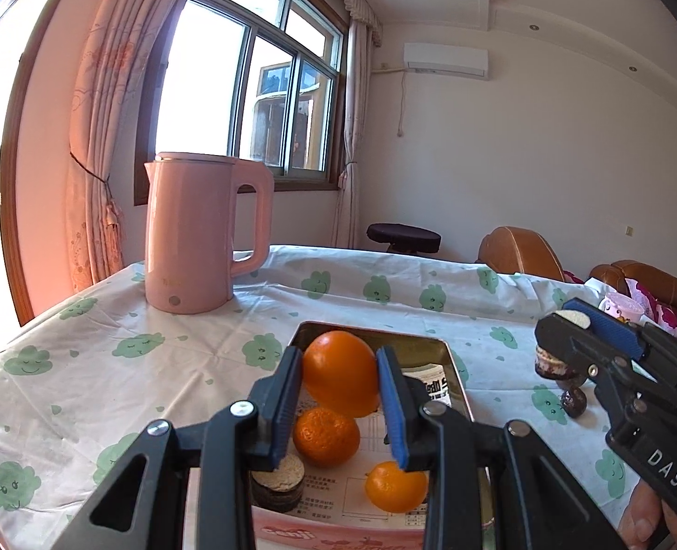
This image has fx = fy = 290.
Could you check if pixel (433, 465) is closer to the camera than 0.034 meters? no
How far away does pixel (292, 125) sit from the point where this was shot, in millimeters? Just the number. 1722
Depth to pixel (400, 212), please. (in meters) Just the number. 2.544
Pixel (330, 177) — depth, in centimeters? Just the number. 232.1
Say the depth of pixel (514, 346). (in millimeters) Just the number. 342
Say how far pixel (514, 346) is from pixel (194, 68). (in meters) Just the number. 1.528
